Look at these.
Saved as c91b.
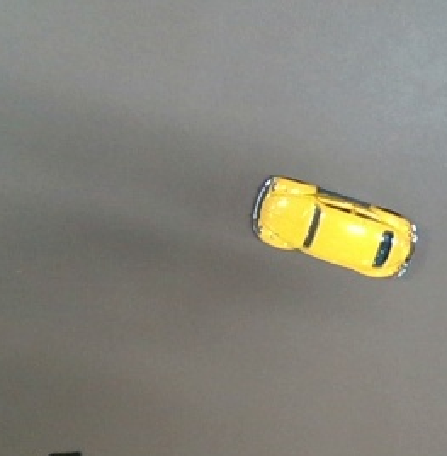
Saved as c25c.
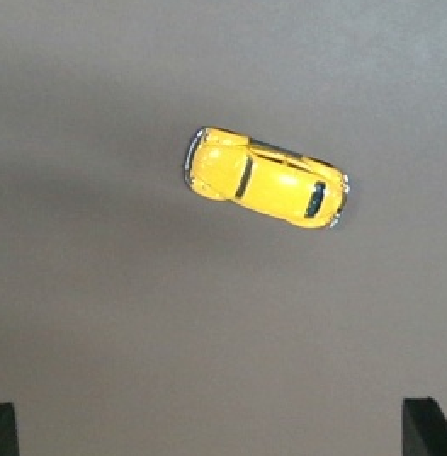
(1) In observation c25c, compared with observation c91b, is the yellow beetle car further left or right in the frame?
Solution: Left
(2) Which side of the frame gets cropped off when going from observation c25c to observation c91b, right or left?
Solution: Right
